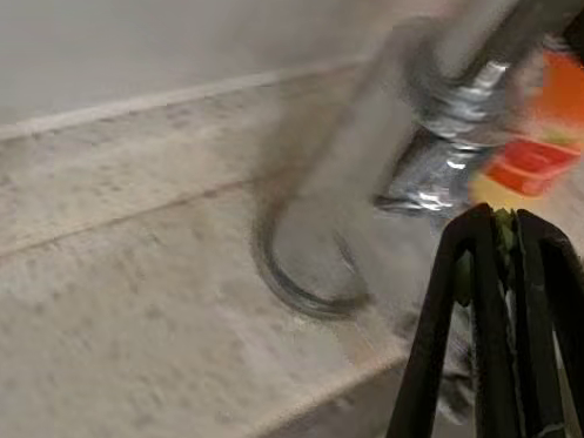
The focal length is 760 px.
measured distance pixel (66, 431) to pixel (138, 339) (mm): 37
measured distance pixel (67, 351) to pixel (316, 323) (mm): 87
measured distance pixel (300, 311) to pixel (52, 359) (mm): 86
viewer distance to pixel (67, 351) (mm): 261
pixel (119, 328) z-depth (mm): 269
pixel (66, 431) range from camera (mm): 251
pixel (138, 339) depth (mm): 270
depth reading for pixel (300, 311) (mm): 291
